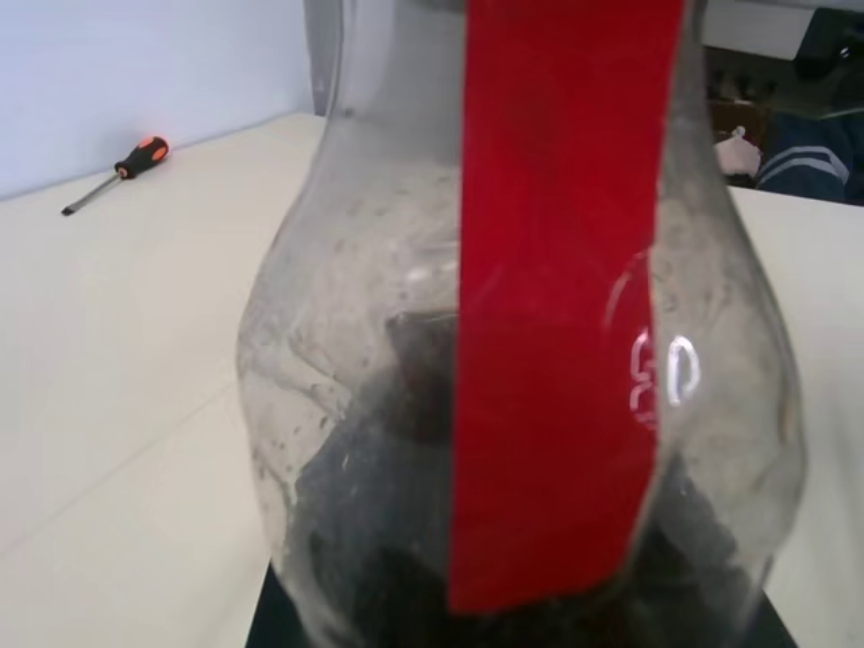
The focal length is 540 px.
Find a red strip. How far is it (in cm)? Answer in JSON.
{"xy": [569, 74], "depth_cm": 6.1}
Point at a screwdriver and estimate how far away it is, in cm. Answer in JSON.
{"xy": [151, 151], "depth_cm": 59.2}
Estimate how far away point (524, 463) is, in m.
0.063
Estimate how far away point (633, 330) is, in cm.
6.5
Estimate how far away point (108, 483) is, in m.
0.245
